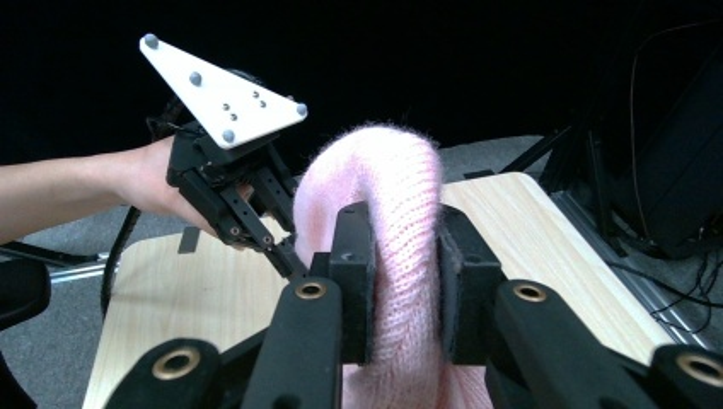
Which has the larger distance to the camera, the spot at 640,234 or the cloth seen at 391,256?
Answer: The spot at 640,234.
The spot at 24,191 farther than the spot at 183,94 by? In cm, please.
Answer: Approximately 10.4 centimetres.
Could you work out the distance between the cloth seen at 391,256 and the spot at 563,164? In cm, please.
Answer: Approximately 156.5 centimetres.
